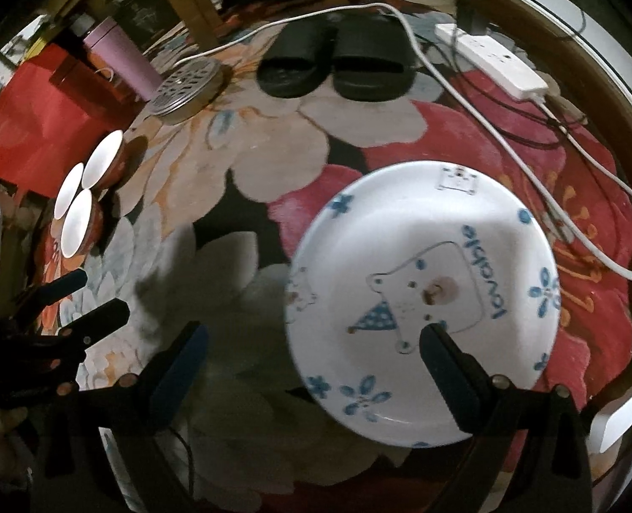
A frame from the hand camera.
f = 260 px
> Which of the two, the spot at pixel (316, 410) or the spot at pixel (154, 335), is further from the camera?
The spot at pixel (154, 335).
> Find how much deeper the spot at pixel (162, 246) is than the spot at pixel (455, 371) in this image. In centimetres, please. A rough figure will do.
My estimate is 19cm.
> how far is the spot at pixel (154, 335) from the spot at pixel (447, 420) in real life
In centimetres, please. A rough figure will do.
Straight line: 29cm.
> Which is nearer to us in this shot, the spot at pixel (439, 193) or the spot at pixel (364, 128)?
The spot at pixel (439, 193) sits closer.
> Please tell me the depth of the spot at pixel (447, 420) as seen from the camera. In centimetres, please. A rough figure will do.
Roughly 13cm.
